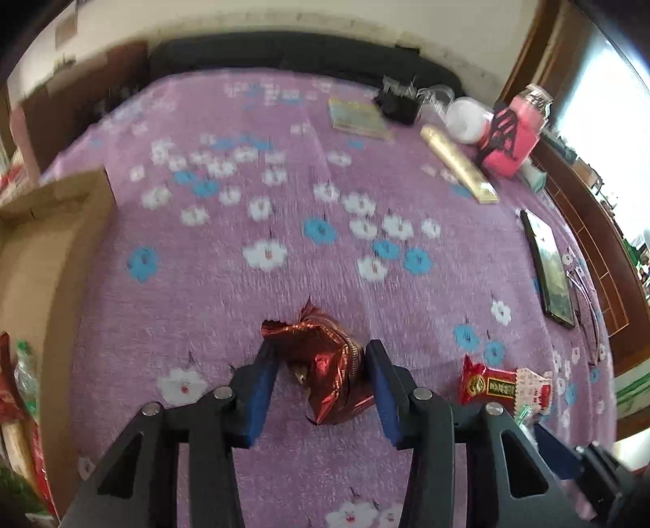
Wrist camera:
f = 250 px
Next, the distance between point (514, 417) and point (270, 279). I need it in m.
0.187

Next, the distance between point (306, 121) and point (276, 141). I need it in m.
0.073

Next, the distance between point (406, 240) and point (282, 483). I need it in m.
0.182

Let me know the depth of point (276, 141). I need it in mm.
229

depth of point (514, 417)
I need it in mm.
109

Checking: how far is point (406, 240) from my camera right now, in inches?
7.3

